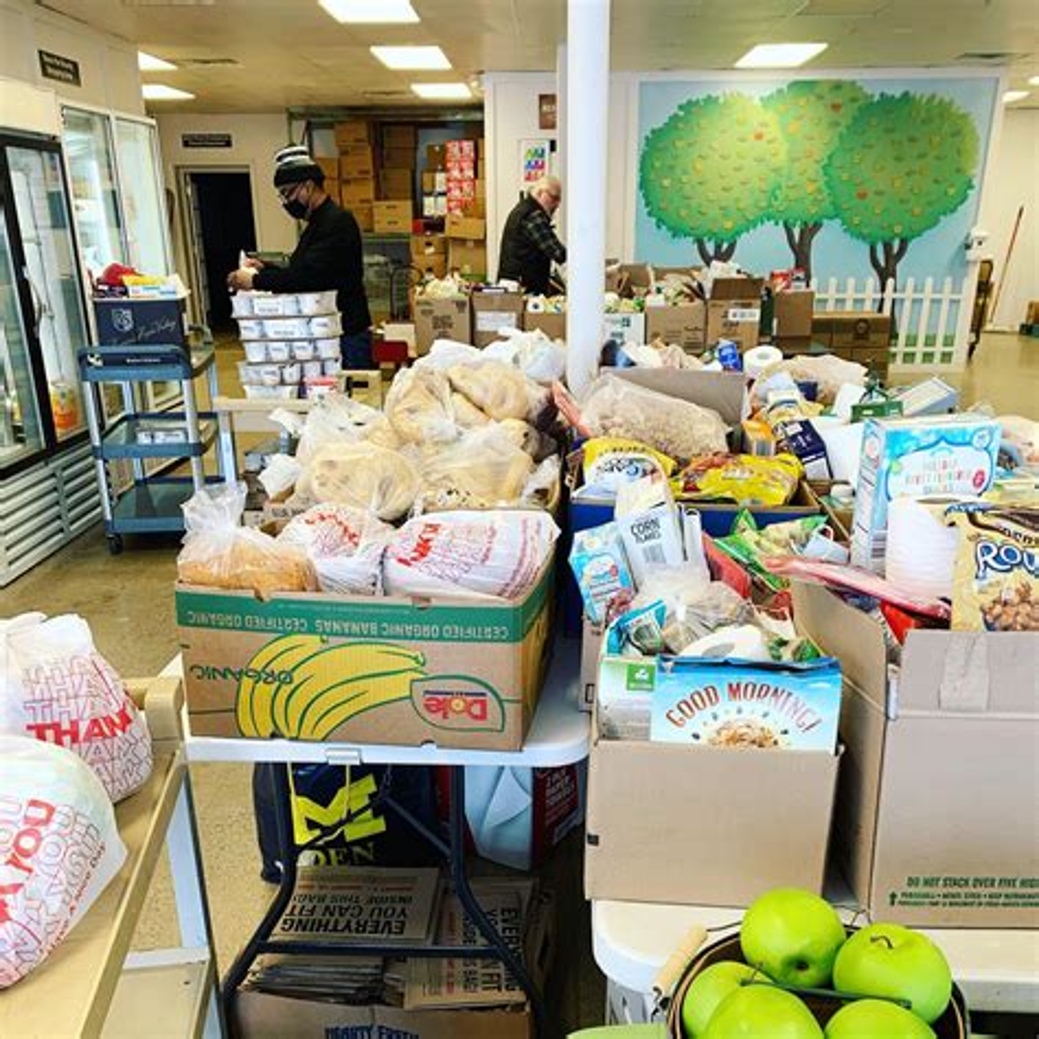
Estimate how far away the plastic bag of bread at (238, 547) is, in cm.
125.8
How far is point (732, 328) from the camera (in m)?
4.469
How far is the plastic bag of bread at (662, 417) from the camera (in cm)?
190.2
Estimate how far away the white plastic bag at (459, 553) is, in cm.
125.1
